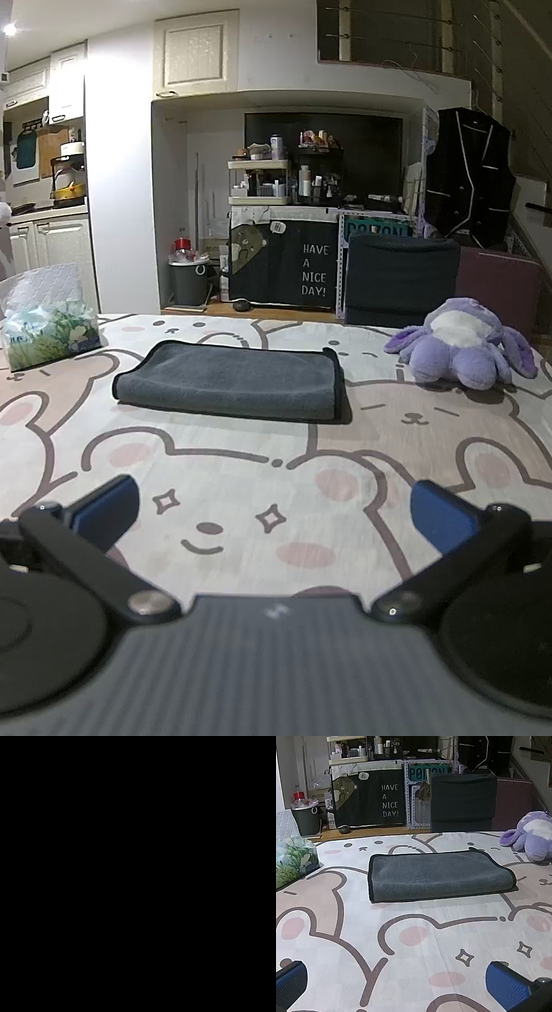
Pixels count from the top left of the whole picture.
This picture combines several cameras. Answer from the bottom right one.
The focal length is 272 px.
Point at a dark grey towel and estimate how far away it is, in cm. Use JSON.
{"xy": [441, 875], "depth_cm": 56.5}
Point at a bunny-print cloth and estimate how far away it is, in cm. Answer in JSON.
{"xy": [415, 944], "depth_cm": 41.4}
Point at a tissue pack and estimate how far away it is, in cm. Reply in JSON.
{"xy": [281, 866], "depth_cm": 54.9}
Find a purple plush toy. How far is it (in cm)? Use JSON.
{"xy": [542, 841], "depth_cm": 60.7}
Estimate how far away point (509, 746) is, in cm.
184.0
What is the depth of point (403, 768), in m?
2.030
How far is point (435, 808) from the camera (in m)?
1.350
